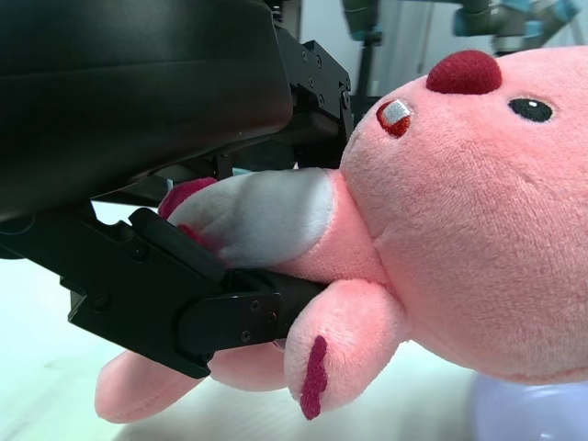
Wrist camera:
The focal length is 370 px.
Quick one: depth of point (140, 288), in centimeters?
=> I'd say 8.0 centimeters.
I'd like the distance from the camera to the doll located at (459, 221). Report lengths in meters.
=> Estimated at 0.079 meters.
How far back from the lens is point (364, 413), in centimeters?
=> The camera is 22.6 centimeters from point (364, 413).
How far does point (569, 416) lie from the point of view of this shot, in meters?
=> 0.228 meters from the camera.
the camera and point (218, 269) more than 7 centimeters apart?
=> Yes
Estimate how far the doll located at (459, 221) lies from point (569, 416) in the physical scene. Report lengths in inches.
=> ~9.3 inches
